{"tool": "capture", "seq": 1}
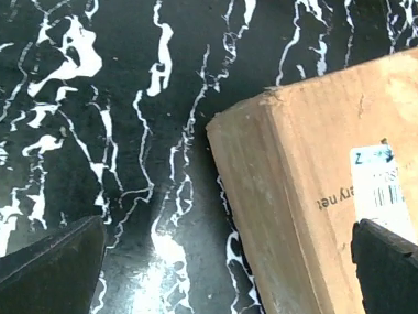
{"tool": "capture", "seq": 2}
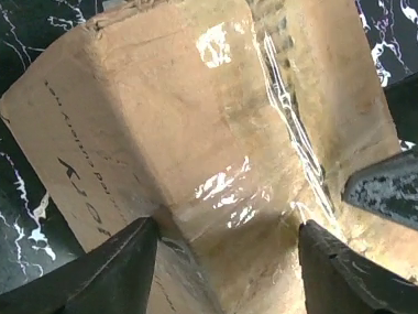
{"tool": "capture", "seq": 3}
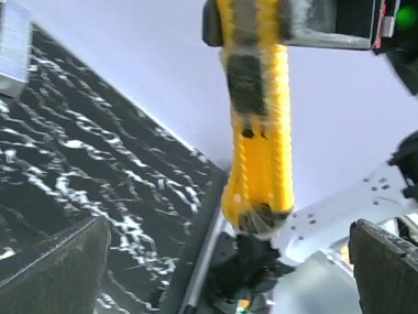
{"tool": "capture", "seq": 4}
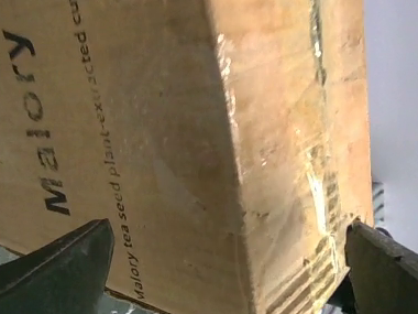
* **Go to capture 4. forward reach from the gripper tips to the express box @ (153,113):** 0.022m
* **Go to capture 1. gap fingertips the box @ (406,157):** 0.134m
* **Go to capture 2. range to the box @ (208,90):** 0.127m
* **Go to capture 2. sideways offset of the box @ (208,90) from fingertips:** left by 0.005m
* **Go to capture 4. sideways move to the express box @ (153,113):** left by 0.023m
